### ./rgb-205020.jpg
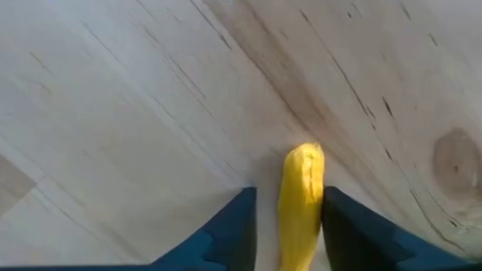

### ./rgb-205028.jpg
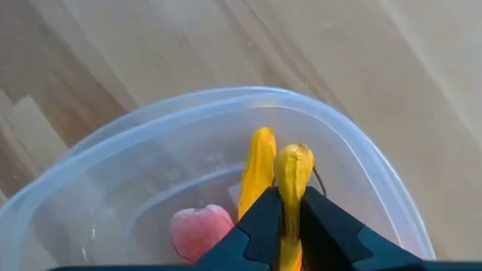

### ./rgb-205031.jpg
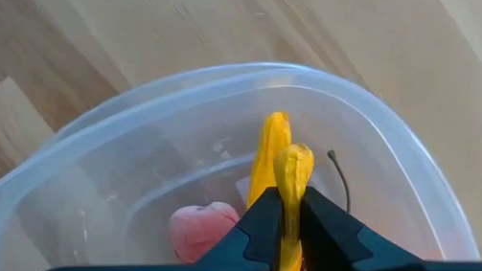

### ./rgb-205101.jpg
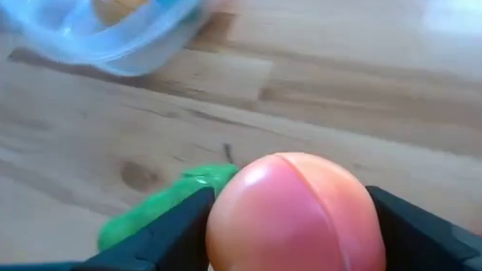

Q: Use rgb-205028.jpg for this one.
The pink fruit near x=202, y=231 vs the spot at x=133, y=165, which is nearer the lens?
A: pink fruit near x=202, y=231
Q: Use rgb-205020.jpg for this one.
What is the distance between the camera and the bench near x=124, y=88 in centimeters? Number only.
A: 10.0
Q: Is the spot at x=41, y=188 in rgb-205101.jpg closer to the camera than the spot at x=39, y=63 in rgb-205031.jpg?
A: No
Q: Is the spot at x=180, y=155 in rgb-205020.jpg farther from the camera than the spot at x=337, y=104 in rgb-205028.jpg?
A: No
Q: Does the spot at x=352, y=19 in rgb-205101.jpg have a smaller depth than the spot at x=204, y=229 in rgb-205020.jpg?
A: No
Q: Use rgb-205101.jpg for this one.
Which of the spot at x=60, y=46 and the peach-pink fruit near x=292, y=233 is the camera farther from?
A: spot at x=60, y=46
